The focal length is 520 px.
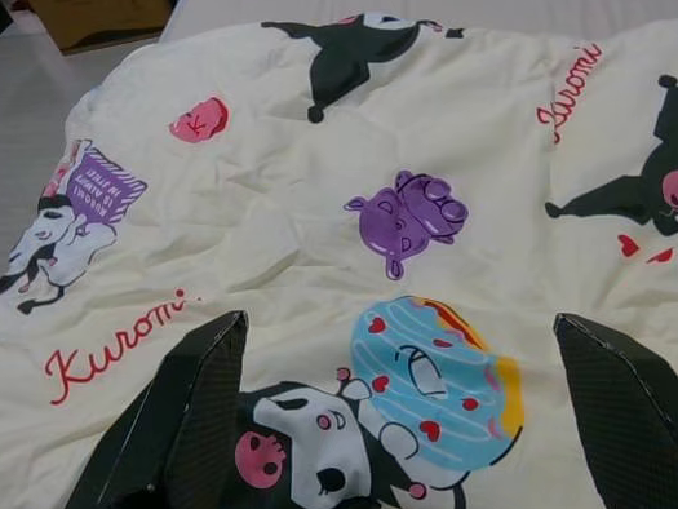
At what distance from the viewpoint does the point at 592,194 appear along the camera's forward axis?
18.88 inches

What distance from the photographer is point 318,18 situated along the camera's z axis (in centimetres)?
80.1

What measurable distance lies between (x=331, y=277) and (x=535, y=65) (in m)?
0.352

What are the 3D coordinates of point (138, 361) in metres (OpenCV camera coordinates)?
(-0.164, 0.088, 0.439)

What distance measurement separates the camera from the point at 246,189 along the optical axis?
1.766 ft

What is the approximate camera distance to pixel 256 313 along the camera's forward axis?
449 mm

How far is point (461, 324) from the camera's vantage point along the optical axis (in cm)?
39.9

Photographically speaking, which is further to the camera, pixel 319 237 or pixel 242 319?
pixel 319 237

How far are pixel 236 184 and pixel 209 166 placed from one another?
0.140 ft

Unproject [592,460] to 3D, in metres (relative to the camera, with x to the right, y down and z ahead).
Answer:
(0.047, 0.038, 0.095)

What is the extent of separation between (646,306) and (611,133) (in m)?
0.202

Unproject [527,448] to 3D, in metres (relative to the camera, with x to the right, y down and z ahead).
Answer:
(0.126, 0.130, 0.346)

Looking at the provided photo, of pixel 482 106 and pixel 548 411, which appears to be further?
pixel 482 106

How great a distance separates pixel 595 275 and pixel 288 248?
0.870 ft

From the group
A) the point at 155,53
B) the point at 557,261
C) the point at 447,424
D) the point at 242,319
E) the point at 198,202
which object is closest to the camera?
the point at 242,319

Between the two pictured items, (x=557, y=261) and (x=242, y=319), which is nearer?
(x=242, y=319)

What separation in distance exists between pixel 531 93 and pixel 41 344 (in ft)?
1.768

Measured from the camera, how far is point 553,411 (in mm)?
363

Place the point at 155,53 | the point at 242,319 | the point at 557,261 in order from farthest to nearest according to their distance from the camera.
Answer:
the point at 155,53 → the point at 557,261 → the point at 242,319

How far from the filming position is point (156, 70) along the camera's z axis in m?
0.681

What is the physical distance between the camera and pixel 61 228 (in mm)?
556

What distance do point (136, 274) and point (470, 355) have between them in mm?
311

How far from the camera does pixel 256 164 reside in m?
0.555
